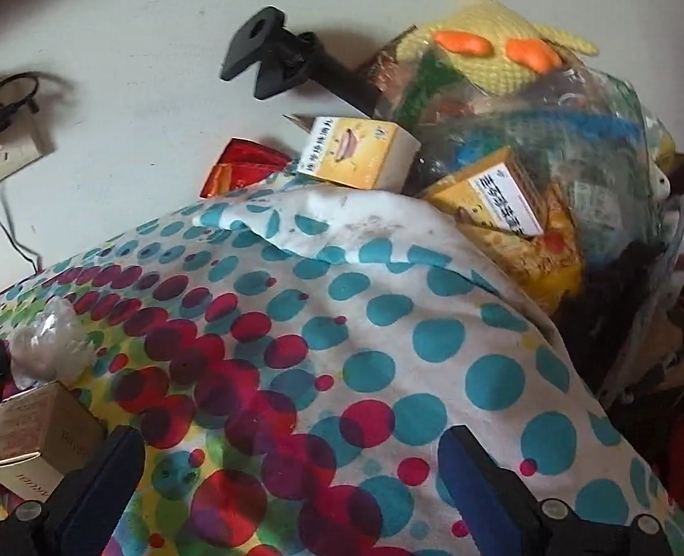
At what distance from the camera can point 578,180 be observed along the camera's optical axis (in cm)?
24.8

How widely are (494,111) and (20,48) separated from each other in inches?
16.77

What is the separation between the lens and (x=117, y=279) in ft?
0.912

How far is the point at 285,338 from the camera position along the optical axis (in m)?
0.196

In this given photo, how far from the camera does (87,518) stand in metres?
0.059

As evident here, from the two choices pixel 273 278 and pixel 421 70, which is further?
pixel 421 70

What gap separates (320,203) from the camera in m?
0.249

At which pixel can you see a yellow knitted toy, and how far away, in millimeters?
(496, 75), 261 millimeters

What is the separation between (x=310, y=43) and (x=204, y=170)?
0.547 ft

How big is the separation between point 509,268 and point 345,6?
305 millimetres

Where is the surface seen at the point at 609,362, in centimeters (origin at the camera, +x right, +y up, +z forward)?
(17.6, -4.7, 20.0)

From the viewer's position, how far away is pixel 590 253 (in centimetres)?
24.2

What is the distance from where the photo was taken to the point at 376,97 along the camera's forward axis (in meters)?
0.333

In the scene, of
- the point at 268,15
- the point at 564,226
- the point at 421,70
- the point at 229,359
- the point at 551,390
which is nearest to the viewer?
the point at 551,390

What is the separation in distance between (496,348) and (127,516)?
0.561 ft

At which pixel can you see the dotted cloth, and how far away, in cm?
[323,367], 17.7 cm

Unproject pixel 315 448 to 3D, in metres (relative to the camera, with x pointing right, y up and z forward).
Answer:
(-0.009, -0.068, 0.143)

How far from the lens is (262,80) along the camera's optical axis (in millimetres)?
308

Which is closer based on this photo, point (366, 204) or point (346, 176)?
point (366, 204)
